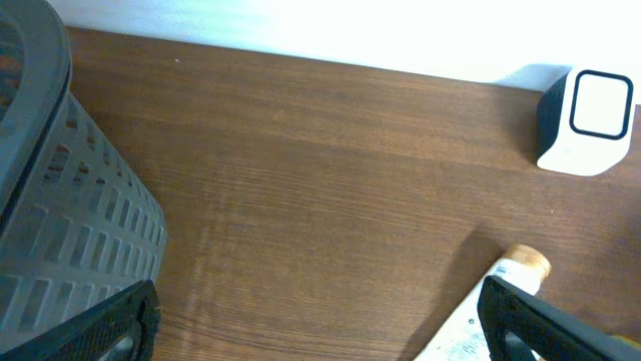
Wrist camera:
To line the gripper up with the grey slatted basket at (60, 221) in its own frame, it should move 16 centimetres to the left and 4 centimetres down.
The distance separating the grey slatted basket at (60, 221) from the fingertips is 19 centimetres.
